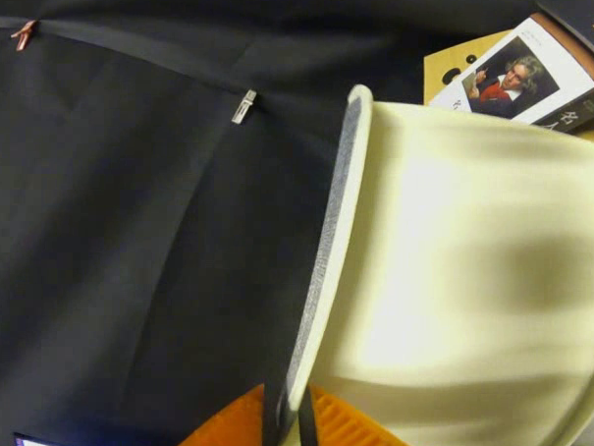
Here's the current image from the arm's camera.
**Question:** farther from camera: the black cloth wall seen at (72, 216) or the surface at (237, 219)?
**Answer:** the surface at (237, 219)

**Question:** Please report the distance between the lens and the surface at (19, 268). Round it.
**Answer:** 19 in

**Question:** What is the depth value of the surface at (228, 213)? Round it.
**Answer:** 30 in

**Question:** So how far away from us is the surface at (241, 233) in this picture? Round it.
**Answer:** 30 in

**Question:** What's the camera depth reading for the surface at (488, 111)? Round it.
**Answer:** 14 in

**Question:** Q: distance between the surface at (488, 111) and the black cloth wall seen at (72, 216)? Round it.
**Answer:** 31 in

